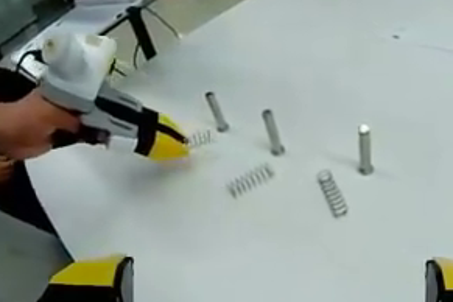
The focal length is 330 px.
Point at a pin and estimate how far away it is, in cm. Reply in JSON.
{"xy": [209, 97], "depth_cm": 41.1}
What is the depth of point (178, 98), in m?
0.54
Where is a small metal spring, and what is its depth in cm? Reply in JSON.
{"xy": [262, 175], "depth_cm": 36.5}
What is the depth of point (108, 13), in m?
0.58
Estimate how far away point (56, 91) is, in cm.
27.0
